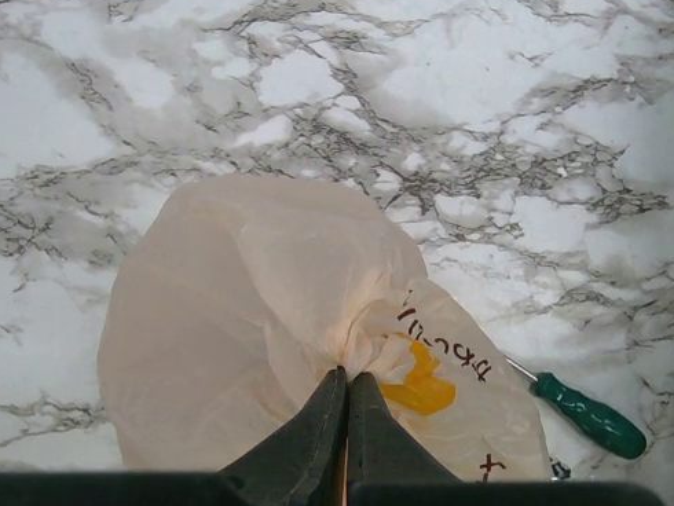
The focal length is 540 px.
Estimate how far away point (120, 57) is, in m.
0.36
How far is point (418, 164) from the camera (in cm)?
38.1
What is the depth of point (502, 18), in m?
0.40
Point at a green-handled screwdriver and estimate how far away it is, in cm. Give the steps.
Position in the image: (610, 428)
Opposite edges: (505, 355), (642, 452)
Apparent size = sqrt((642 - 505)^2 + (452 - 355)^2) = 168 px
True size ≈ 11.3 cm
Depth = focal length * true size / apparent size = 540 * 11.3 / 168 = 36.3 cm
